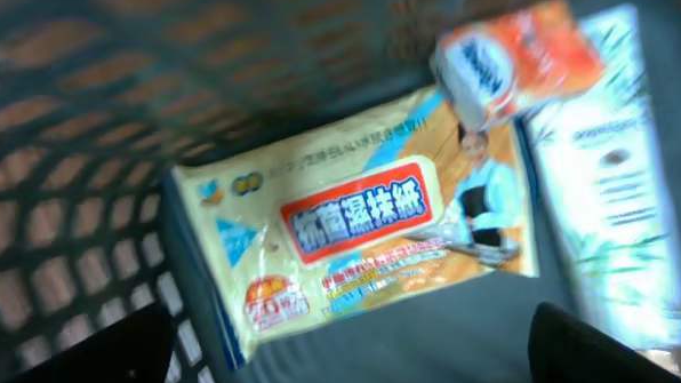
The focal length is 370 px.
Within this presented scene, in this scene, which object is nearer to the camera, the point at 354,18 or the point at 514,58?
the point at 354,18

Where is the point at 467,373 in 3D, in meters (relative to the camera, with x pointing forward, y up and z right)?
(0.253, -0.125, 0.088)

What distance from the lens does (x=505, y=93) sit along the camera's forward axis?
0.627 ft

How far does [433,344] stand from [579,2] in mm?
235

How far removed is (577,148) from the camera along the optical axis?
220 mm

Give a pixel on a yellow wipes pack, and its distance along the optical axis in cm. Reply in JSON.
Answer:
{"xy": [355, 224], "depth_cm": 21.9}

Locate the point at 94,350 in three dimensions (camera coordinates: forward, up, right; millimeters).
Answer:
(69, -30, -46)

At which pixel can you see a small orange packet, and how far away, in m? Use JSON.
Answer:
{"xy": [515, 60], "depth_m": 0.192}

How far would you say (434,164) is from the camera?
209 mm

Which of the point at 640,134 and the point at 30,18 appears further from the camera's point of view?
the point at 640,134

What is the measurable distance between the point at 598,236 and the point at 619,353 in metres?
0.19

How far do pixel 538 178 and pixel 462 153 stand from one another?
0.06 meters

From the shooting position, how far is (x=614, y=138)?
0.22 meters

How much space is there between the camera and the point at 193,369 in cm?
24.5

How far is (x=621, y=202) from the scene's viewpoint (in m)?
0.22

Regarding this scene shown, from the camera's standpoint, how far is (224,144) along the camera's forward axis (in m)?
0.23

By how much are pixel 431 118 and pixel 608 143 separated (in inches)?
4.36

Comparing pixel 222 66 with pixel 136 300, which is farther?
pixel 136 300

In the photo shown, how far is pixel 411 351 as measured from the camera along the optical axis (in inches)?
10.12

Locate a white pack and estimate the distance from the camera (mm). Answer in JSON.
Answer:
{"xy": [613, 181], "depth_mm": 220}
